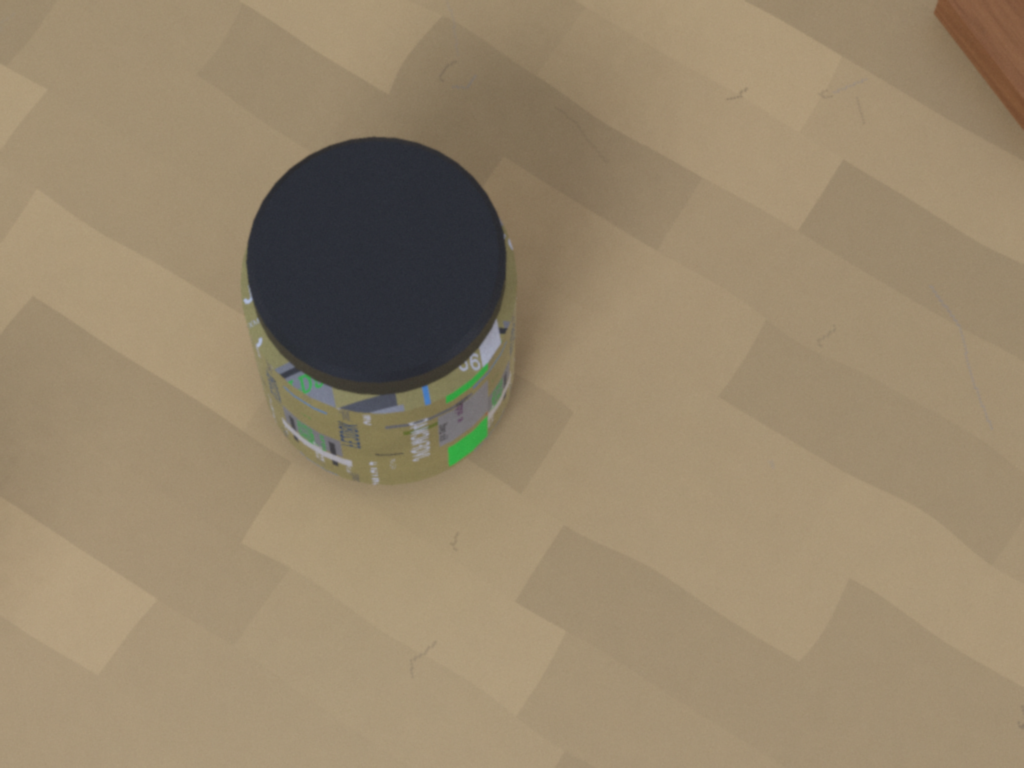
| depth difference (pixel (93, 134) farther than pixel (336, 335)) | 0.12 meters |
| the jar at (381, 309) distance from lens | 0.75 meters |
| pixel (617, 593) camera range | 0.83 meters |
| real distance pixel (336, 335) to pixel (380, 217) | 0.03 meters |
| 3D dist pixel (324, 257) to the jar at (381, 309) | 0.02 meters |
